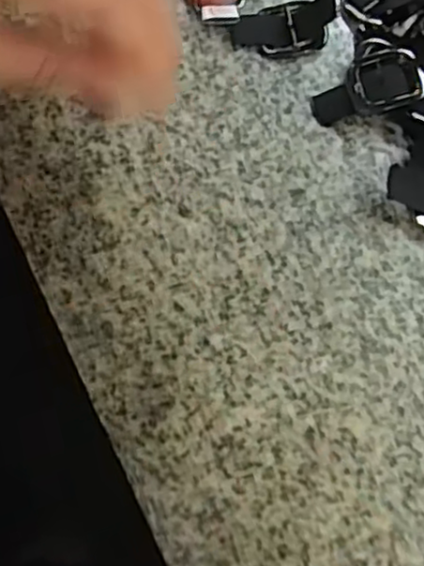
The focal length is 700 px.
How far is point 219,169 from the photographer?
0.930ft

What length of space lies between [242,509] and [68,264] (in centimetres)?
10.7

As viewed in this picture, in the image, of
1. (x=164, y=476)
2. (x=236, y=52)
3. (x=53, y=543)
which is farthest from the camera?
(x=53, y=543)

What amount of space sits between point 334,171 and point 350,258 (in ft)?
0.119

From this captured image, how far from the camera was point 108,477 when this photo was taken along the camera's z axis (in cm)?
48.4

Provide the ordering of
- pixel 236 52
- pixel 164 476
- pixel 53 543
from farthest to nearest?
pixel 53 543 > pixel 236 52 > pixel 164 476

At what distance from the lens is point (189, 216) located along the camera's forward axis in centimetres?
28.0

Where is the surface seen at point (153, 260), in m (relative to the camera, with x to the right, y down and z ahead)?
(-0.023, -0.010, 0.276)

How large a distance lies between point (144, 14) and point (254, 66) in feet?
0.349

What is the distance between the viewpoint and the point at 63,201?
10.89 inches

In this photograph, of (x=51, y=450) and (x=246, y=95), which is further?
(x=51, y=450)

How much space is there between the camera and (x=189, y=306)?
274 millimetres

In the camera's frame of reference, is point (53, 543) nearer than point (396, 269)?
No

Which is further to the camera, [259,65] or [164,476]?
[259,65]

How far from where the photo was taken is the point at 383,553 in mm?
268

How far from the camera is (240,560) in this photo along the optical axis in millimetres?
264

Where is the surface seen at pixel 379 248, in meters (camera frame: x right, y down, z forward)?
(0.066, -0.015, 0.285)

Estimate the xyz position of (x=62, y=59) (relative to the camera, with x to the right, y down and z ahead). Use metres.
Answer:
(-0.045, -0.067, 0.201)

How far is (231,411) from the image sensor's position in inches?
10.65

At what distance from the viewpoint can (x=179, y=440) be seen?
0.267 meters

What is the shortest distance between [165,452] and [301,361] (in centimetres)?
6.0

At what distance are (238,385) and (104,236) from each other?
0.076 metres
